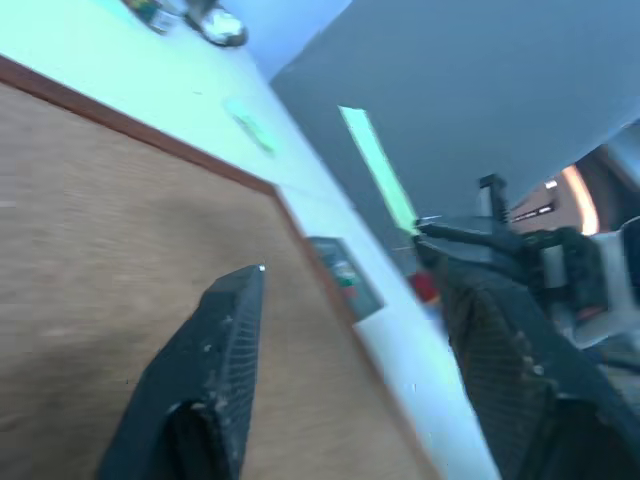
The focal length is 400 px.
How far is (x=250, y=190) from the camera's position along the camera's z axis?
316 millimetres

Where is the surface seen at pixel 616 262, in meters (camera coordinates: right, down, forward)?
(0.162, 0.011, 0.212)

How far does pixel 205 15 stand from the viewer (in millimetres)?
559

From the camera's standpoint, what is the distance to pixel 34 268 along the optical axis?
0.13m

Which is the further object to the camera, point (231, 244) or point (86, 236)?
point (231, 244)

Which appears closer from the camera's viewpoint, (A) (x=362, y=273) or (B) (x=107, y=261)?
(B) (x=107, y=261)

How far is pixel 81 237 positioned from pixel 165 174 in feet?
0.28

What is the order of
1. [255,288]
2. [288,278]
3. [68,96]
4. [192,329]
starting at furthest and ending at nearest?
1. [288,278]
2. [68,96]
3. [255,288]
4. [192,329]

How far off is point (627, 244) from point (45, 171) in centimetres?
28.7

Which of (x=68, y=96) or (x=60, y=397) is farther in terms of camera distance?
(x=68, y=96)

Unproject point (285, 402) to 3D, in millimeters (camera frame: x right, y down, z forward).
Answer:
(-16, 77, 188)

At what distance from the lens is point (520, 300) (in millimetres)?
73

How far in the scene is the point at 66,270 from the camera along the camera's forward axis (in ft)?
0.45

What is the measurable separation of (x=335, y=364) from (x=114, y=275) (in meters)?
0.15

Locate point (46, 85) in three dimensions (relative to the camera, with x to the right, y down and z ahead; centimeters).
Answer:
(-13.4, -7.7, 19.1)

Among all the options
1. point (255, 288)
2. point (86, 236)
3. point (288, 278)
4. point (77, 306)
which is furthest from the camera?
point (288, 278)

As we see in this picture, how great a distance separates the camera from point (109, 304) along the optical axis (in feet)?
0.47

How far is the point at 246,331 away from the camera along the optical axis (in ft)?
0.26

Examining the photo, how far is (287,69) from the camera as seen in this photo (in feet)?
2.68

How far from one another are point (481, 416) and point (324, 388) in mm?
155

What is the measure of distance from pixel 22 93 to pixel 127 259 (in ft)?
0.30

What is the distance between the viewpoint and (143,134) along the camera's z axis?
0.768 feet
